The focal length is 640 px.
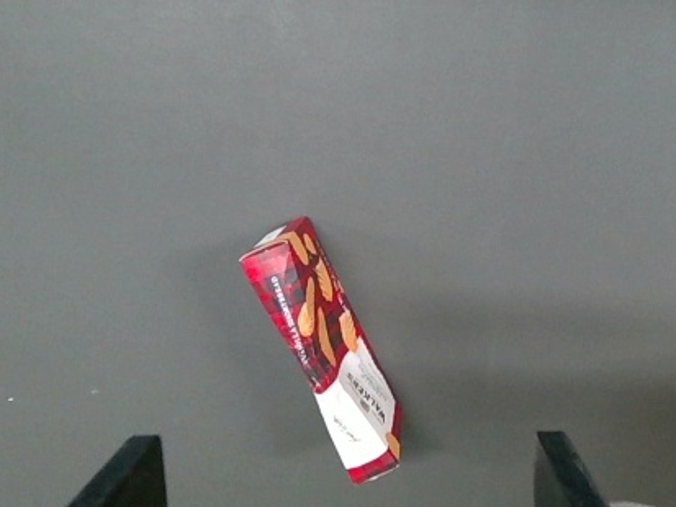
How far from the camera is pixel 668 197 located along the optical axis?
0.549 meters

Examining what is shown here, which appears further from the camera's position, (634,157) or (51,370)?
(51,370)

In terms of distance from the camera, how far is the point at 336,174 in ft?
1.871

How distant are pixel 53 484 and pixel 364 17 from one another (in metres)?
0.540

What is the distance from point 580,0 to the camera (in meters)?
0.522

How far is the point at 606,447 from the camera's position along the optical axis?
603 mm

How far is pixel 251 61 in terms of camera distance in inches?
21.82

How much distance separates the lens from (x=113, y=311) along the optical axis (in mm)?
614

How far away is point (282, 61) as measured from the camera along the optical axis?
552 mm

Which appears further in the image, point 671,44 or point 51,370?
point 51,370

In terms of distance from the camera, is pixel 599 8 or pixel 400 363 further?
pixel 400 363

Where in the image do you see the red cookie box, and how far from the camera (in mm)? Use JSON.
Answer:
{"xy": [323, 347], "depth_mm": 527}

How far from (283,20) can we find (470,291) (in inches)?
11.54

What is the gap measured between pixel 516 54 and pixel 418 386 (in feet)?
1.042

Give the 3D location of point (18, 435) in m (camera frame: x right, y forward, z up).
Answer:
(-0.309, 0.648, -0.177)

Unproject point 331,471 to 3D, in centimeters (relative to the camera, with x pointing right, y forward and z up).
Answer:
(-0.5, 63.2, -21.4)

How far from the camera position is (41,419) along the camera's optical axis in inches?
25.31

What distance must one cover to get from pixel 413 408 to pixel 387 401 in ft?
0.144
